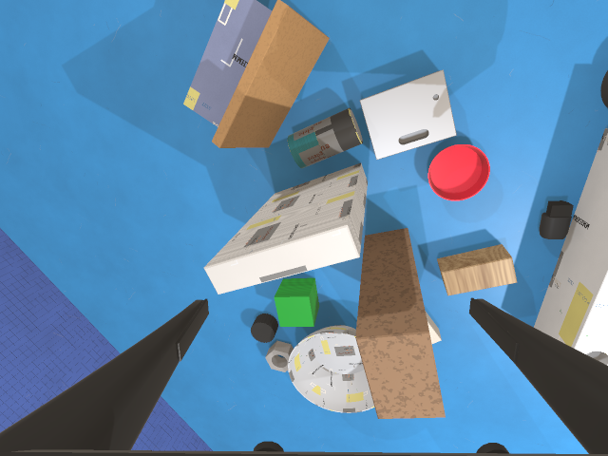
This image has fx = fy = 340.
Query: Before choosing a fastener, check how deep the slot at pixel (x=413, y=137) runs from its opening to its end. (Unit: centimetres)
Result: 1 centimeter
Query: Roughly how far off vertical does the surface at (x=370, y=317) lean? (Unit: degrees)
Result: 0 deg
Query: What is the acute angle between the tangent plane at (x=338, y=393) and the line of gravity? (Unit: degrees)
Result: 29 deg
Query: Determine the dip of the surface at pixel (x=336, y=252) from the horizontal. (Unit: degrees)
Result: 0 deg
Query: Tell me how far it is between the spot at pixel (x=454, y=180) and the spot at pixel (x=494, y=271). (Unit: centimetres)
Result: 9 centimeters
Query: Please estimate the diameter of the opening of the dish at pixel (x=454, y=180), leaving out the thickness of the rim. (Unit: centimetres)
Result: 5 centimeters
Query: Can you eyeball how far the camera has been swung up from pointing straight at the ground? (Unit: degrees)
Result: 25 deg
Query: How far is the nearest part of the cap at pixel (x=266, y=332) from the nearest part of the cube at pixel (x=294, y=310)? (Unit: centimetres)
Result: 3 centimeters
